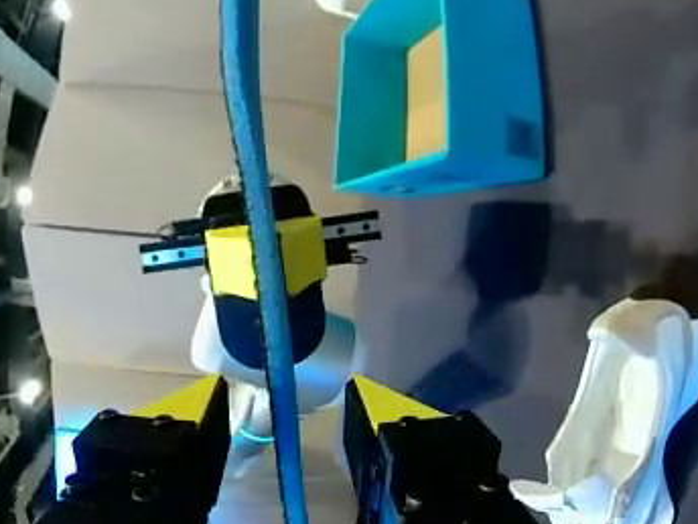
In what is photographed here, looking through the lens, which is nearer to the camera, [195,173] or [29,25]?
[195,173]

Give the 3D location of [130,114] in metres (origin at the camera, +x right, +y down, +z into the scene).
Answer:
(-0.927, -0.626, 1.584)

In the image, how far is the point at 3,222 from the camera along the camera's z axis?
4452 mm

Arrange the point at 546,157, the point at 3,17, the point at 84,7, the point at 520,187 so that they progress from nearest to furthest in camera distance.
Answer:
1. the point at 546,157
2. the point at 520,187
3. the point at 84,7
4. the point at 3,17

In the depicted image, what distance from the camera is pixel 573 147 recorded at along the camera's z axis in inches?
16.00

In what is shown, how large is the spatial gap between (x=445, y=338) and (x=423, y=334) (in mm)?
68

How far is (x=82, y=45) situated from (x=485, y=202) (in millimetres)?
1829

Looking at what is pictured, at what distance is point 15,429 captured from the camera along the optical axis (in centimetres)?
457.2

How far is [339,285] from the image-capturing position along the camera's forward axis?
1833 mm

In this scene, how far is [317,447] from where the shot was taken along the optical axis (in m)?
2.159

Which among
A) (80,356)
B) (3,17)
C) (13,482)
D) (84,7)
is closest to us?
(84,7)

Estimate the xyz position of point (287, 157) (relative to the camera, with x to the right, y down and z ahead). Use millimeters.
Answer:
(-264, -452, 1801)

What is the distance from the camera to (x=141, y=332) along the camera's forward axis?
1.752m

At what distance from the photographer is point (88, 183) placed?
147.2 centimetres

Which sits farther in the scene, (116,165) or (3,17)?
(3,17)

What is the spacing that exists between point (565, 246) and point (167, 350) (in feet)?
6.051

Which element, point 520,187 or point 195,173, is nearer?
point 520,187

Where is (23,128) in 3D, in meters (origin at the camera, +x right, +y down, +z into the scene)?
(-4.330, -1.720, 4.305)

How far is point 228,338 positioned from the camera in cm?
25.6

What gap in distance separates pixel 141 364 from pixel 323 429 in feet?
3.272

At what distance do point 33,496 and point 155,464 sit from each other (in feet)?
23.488

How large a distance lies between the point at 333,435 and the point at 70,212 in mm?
1706

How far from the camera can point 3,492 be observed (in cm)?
396.8
